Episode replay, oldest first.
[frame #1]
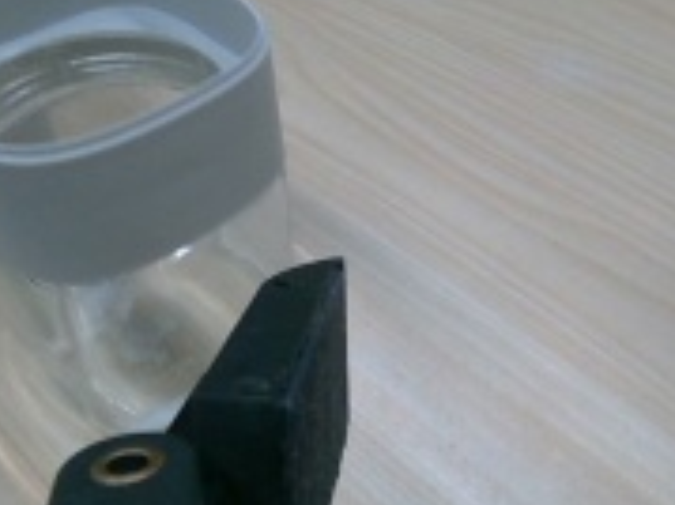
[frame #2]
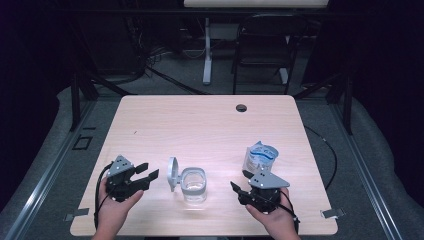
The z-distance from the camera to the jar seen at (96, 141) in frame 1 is 16 cm.
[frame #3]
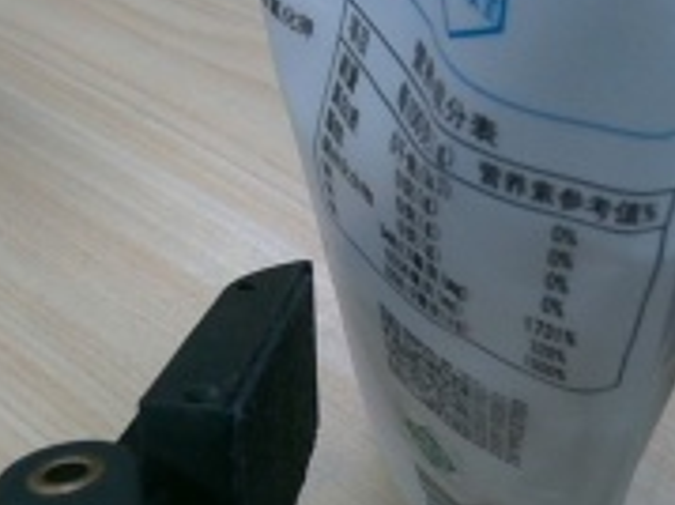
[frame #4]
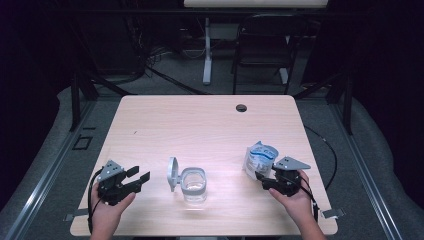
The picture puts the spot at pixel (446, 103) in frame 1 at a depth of 34 cm.
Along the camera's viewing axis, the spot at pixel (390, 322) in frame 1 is 26 cm out.
